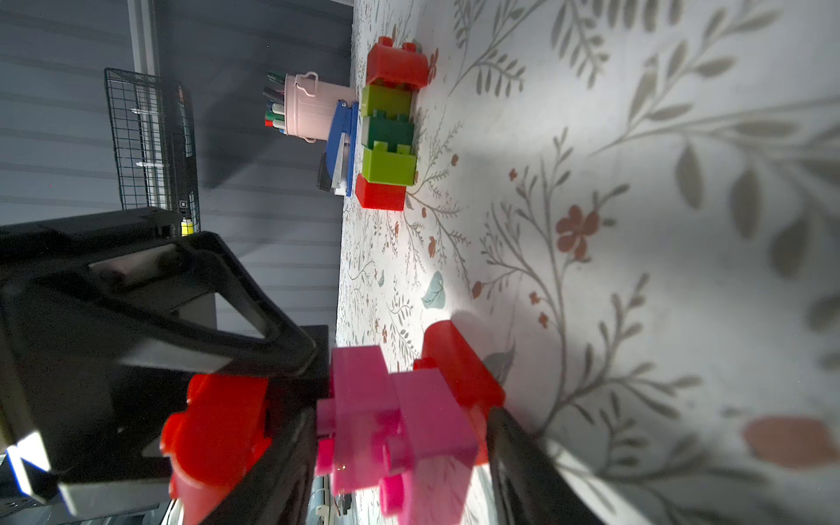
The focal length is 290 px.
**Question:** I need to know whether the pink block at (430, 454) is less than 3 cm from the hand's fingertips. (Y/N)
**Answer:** Y

